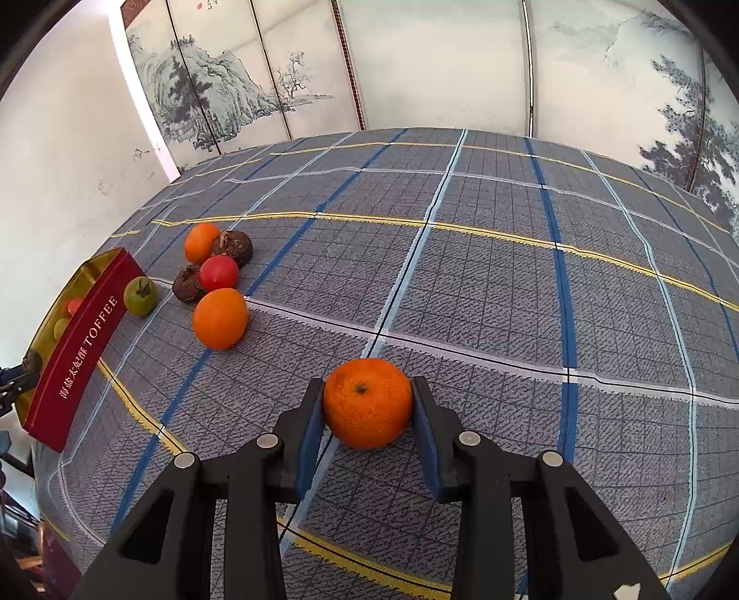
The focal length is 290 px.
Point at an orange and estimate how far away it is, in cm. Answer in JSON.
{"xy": [367, 403], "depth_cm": 9.7}
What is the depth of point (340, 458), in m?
0.113
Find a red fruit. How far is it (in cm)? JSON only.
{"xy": [220, 273], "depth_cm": 18.6}
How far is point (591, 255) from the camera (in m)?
0.163
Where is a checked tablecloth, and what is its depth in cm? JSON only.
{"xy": [485, 277], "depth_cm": 16.7}
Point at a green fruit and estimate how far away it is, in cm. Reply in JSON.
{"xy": [140, 296], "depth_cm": 19.3}
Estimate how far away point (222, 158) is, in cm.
58.8
